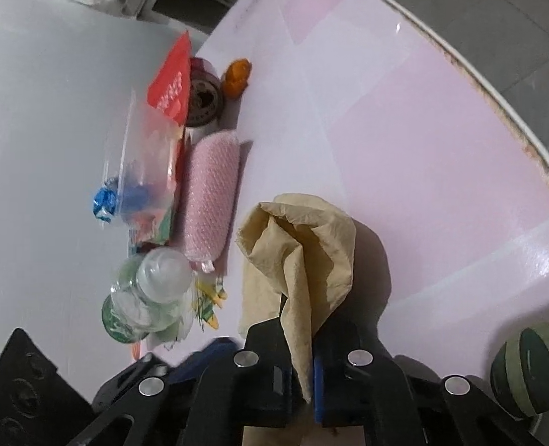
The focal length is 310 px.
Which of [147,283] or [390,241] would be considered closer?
[390,241]

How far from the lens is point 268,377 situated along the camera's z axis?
0.079m

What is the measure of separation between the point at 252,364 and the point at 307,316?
22mm

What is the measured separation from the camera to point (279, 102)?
0.732 ft

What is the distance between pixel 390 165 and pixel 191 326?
0.218 metres

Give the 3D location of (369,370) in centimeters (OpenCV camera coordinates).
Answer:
(2.5, 4.0, 7.3)

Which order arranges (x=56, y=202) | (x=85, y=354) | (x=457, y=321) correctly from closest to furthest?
(x=457, y=321)
(x=85, y=354)
(x=56, y=202)

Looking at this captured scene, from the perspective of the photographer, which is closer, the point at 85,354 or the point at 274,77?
the point at 274,77

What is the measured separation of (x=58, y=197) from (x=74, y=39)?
59.8 centimetres

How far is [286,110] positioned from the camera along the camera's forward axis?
0.211 metres

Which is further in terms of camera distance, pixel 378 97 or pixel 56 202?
pixel 56 202

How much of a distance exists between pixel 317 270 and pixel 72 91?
87.2 cm

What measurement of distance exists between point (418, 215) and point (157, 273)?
181 millimetres

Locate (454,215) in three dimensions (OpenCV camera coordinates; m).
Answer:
(0.063, -0.003, 0.096)

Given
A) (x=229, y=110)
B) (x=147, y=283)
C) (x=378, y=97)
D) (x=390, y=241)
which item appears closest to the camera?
(x=390, y=241)

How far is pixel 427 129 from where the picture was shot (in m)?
0.112

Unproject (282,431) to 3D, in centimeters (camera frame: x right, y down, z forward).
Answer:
(0.1, 7.2, 8.9)

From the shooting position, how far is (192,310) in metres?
0.255

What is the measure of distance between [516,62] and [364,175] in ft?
2.126

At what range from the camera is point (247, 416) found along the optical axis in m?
0.069

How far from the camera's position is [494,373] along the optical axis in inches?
2.55

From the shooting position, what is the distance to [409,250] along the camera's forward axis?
0.108 metres

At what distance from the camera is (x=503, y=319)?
7.2 cm
